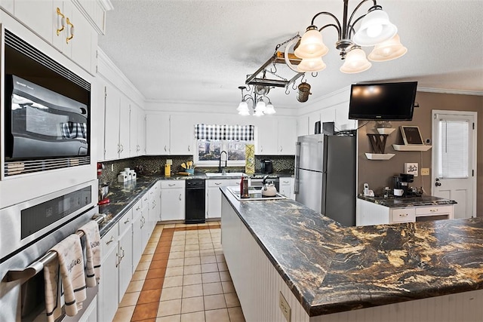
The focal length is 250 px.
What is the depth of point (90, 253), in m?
1.340
